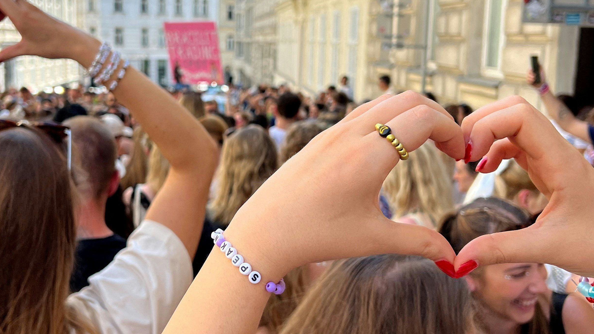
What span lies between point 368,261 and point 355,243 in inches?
29.6

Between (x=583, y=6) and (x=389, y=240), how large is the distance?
16.7 feet

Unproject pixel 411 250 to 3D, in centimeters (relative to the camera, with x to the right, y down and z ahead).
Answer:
(14, 10, 82)

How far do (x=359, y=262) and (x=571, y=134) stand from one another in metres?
3.88

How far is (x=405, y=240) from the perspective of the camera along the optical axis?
817mm

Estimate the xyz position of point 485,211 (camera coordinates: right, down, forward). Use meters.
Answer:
(0.69, 0.16, 2.53)

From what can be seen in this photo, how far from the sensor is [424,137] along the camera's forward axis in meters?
0.83

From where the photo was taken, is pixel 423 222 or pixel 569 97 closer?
pixel 423 222

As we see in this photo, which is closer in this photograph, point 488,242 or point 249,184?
point 488,242

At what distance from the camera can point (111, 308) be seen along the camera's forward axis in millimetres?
1667

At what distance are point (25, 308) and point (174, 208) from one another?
1.60 feet

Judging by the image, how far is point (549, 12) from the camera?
5.29m

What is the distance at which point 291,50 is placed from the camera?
30.3m

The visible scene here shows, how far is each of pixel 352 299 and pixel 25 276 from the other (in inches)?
29.7

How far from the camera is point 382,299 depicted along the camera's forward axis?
4.83 ft

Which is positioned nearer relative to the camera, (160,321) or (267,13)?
(160,321)

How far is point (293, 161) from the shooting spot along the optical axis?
2.69 ft

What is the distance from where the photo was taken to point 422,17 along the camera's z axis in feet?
36.9

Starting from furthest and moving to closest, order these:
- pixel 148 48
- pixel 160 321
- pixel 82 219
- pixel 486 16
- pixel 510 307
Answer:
pixel 148 48 → pixel 486 16 → pixel 82 219 → pixel 510 307 → pixel 160 321

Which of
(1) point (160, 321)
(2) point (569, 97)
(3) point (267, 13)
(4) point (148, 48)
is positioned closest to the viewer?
(1) point (160, 321)

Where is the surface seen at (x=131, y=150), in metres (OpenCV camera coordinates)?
(-1.34, -0.14, 5.39)

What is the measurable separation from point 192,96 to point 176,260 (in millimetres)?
5329

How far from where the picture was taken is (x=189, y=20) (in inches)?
2653
